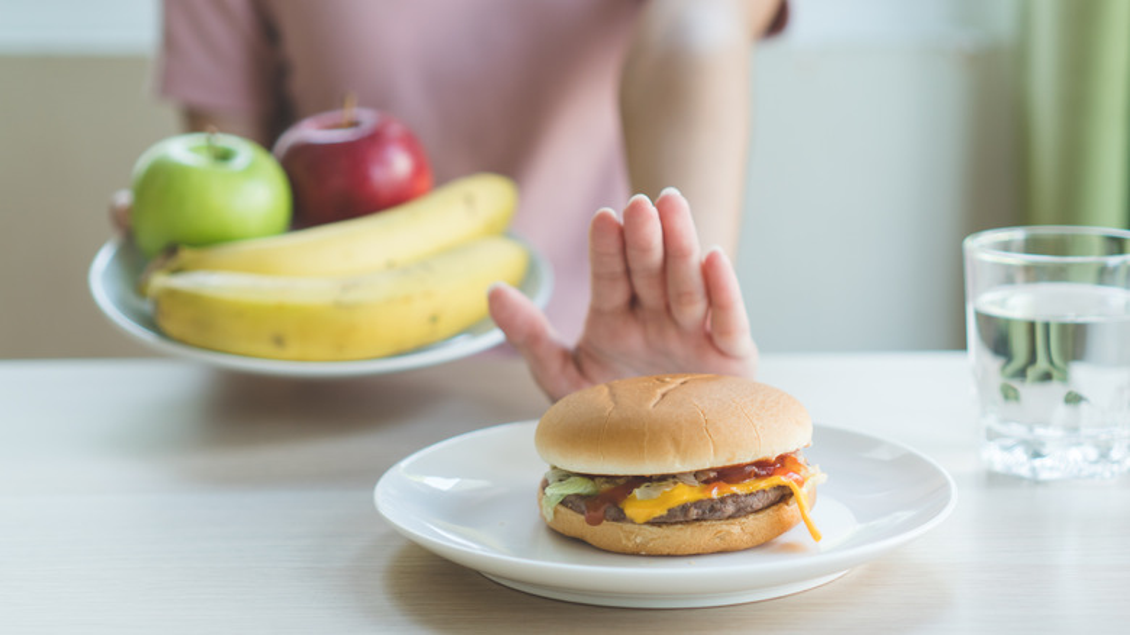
Of the green apple near (207, 192) and the hamburger near (677, 464), the camera is closer to the hamburger.
The photo places the melted cheese slice near (712, 492) at a depth of 64.2 centimetres.
The distance of the hamburger near (677, 464) from the beef patty near (694, 509) is about 1.8 centimetres.
The distance between the camera and the beef patty near (694, 509) comes out to 63.9 centimetres.
Of the spot at (1051, 441) and the bunch of bananas near (348, 280), the shallower in depth is the spot at (1051, 441).
The distance between the camera and the spot at (687, 84) comes out to 99.9 centimetres.
From the viewpoint of this photo, the spot at (345, 250) is 90.6 centimetres away.
Seen from the camera, the spot at (667, 318) lies at a depth of 81.4 centimetres.
